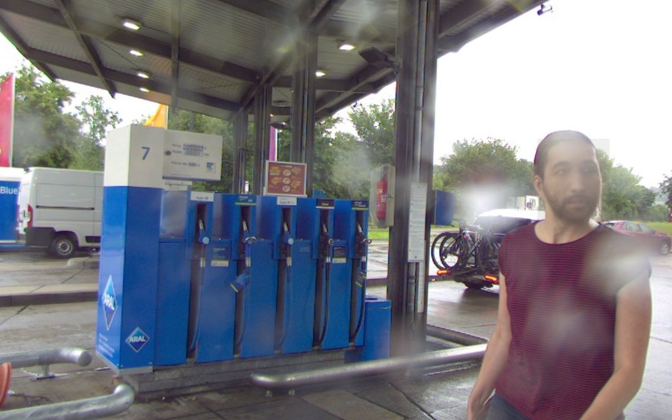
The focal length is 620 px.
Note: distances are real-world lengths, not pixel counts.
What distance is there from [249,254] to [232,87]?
54.9 feet

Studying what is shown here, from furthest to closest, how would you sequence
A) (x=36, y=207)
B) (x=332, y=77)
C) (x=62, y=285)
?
(x=332, y=77) > (x=36, y=207) > (x=62, y=285)

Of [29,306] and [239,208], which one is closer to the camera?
[239,208]

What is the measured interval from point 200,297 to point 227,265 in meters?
0.34

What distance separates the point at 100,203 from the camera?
16.4 feet

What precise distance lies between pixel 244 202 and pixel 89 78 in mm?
21544

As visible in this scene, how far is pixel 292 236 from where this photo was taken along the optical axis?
5.56 metres

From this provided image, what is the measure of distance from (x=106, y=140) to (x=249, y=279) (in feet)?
5.14

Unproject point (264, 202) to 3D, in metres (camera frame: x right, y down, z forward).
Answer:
(-0.62, -0.06, 5.34)

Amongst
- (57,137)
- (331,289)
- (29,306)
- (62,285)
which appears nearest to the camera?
(331,289)

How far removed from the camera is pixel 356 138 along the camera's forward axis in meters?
65.3

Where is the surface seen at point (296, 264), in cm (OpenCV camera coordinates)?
(-35, 46, 543)

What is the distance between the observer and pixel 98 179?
15.8 feet

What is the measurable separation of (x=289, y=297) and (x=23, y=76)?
41309 millimetres

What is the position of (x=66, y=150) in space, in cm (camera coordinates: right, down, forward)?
(-1854, -390, 4143)

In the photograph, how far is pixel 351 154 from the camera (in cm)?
6501

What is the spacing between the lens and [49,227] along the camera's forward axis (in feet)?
55.2

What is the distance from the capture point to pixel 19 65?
40.2 metres

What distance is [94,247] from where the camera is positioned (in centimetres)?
459

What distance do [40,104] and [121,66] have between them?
22844 mm

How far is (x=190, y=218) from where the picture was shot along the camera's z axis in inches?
191

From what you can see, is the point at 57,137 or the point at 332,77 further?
the point at 57,137
